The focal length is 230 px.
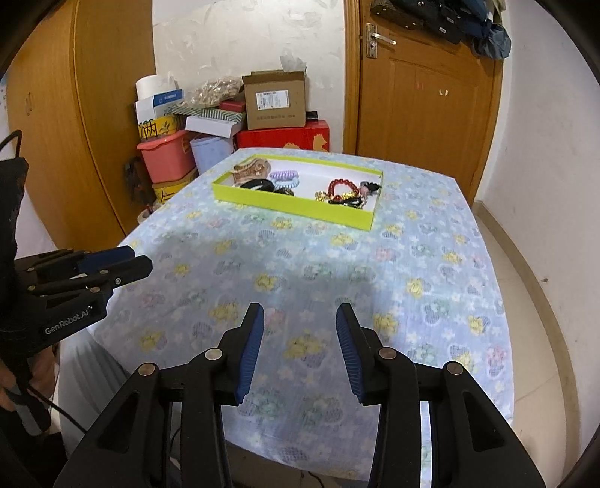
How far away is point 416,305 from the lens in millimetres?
224

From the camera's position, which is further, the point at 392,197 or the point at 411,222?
the point at 392,197

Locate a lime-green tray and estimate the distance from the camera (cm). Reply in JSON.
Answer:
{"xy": [293, 205], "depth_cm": 33.9}

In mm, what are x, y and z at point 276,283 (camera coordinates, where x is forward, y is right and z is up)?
(254, -25, -35)

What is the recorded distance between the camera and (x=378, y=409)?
150 millimetres

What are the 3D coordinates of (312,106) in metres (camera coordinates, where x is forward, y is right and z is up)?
(0.935, 0.067, 0.685)

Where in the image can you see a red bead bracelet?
[339,186]

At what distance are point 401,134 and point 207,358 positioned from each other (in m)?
1.208

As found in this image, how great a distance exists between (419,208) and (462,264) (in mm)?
137

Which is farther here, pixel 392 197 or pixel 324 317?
pixel 392 197

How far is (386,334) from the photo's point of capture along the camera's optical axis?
20.3cm

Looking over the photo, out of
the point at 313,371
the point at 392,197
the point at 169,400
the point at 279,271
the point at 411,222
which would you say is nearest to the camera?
the point at 169,400

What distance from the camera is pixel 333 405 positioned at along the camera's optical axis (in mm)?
157

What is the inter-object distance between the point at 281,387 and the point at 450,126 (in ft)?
4.357

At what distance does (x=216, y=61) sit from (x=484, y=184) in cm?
168.6

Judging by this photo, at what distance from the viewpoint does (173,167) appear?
2.791 feet

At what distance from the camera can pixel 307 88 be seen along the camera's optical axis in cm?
87.2

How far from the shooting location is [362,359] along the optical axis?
7.5cm

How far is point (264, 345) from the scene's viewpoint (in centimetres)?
20.1
